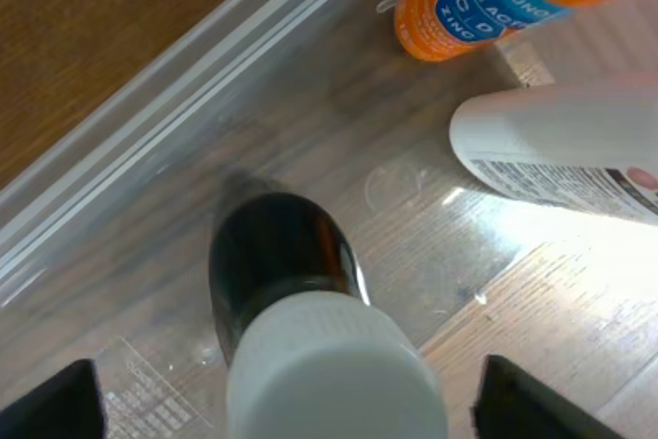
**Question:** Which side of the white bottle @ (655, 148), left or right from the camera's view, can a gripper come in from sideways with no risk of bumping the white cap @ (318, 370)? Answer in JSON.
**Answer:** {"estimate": "right"}

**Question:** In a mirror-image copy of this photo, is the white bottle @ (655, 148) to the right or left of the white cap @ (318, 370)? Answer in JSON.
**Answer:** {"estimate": "left"}

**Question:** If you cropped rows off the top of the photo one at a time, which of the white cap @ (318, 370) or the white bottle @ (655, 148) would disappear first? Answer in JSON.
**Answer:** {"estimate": "the white bottle"}

